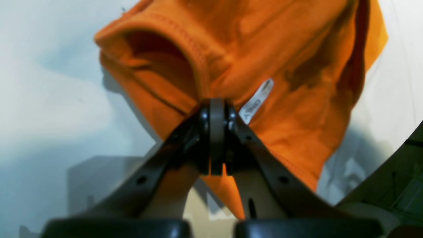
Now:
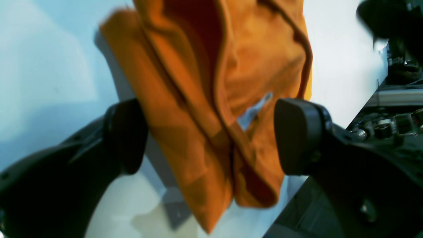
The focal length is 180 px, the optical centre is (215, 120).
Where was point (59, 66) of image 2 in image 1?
[75, 96]
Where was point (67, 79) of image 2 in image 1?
[83, 105]
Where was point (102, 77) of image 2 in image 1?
[107, 96]
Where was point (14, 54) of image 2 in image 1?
[45, 95]
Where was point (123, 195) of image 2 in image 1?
hidden
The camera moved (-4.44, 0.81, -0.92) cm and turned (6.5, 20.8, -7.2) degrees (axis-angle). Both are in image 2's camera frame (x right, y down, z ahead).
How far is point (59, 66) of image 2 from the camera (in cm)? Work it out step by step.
In image 1: (75, 96)
Lens distortion: small
Without the rotation = (75, 96) rotated by (-6.5, -20.8, 7.2) degrees = (-69, 79)
Parallax in x = -69 − 59 = -128 px
Pixels from centre = -69 − 215 = -284 px
Depth = (focal length × move right − pixels from centre × move ahead) ÷ parallax = (180 × (-4.44) − (-284) × (-0.92)) ÷ (-128) = (-799.2 − 261.28) ÷ (-128) = -1060.48 ÷ (-128) = 8.3 cm
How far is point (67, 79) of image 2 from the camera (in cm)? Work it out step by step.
In image 1: (83, 105)
Lens distortion: small
Without the rotation = (83, 105) rotated by (-6.5, -20.8, 7.2) degrees = (-56, 94)
Parallax in x = -56 − 67 = -123 px
Pixels from centre = -56 − 215 = -271 px
Depth = (focal length × move right − pixels from centre × move ahead) ÷ parallax = (180 × (-4.44) − (-271) × (-0.92)) ÷ (-123) = (-799.2 − 249.32) ÷ (-123) = -1048.52 ÷ (-123) = 8.5 cm
